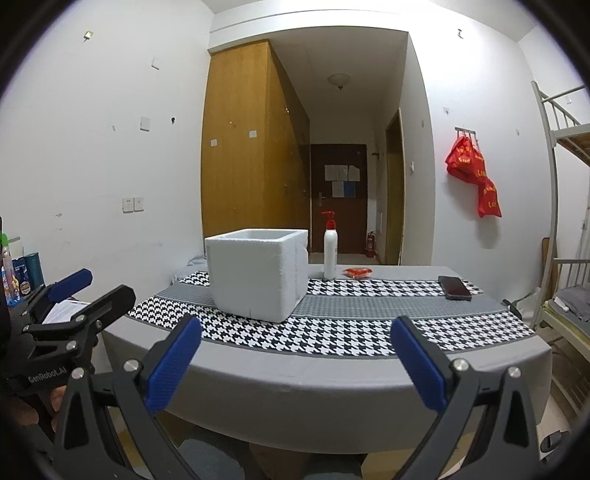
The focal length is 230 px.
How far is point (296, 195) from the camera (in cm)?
288.0
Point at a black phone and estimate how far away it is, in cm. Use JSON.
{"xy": [453, 289], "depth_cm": 50.5}
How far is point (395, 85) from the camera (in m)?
1.871
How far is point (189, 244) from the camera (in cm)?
169.0
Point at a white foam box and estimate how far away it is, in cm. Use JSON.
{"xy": [257, 267], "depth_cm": 41.2}
